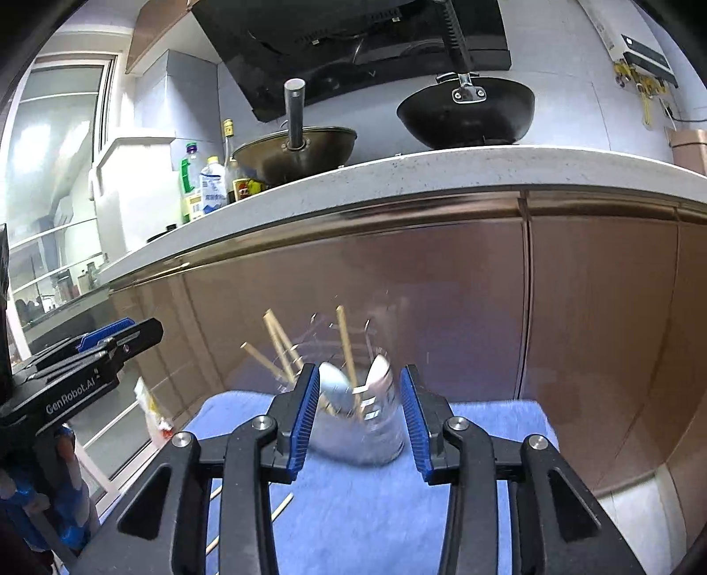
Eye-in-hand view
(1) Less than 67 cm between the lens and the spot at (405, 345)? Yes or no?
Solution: Yes
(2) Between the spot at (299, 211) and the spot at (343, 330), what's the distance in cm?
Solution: 16.2 cm
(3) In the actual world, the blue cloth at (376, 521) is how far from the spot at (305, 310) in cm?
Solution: 29.0 cm
